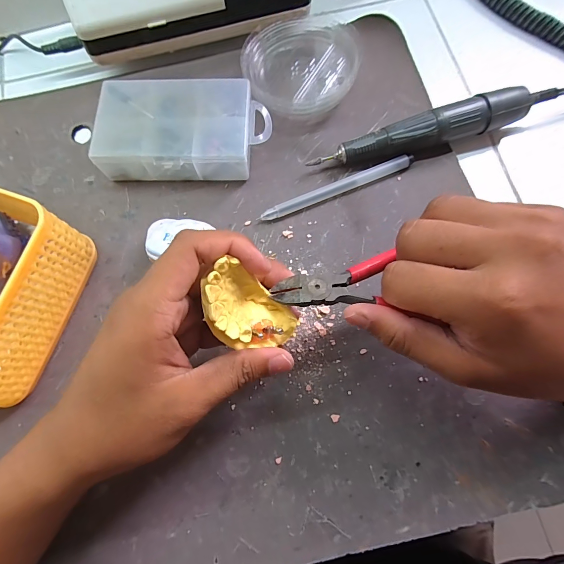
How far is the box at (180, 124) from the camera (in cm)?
26.4
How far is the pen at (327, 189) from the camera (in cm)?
26.0
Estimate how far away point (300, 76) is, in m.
0.27
